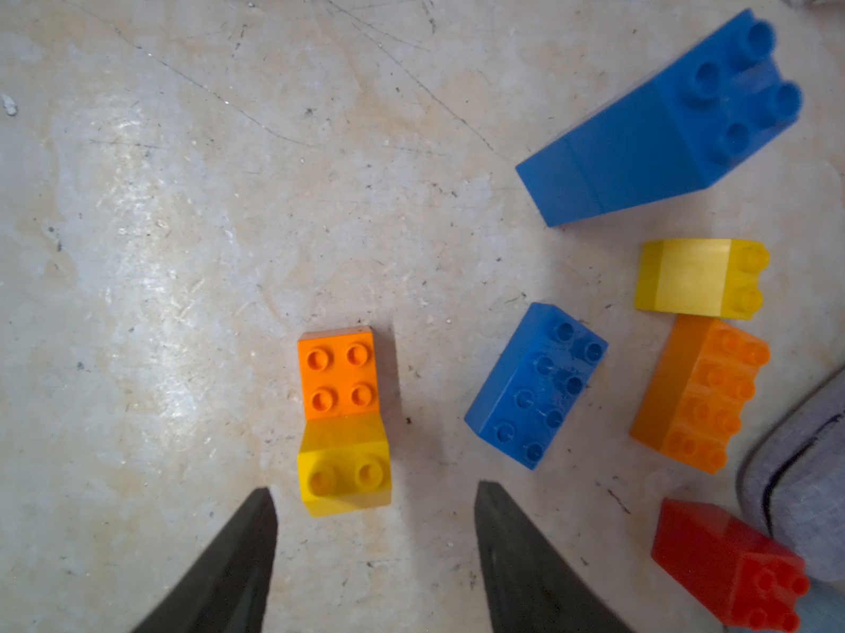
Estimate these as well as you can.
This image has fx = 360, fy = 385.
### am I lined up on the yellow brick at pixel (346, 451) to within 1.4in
Yes.

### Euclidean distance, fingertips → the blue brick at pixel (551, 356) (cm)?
About 10.8cm.

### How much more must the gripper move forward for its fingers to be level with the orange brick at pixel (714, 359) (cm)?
About 7.9cm.

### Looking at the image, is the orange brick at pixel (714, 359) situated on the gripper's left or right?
Right.

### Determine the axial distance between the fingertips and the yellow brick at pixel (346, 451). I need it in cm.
About 3.1cm.

